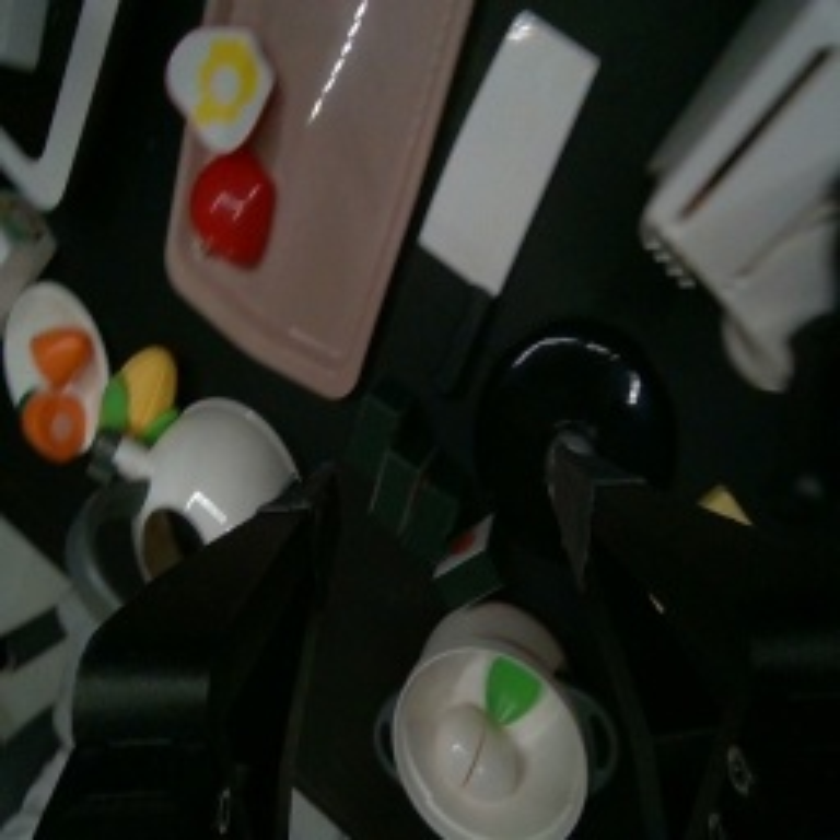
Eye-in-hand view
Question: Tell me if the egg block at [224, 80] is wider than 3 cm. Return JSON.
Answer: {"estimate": true}

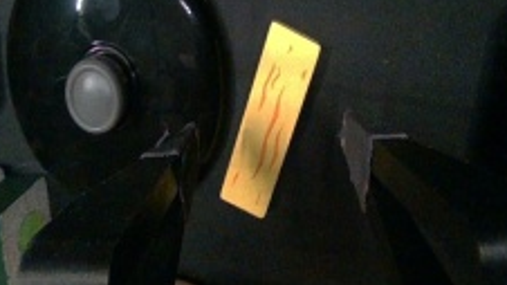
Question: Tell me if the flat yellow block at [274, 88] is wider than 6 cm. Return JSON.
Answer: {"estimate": false}

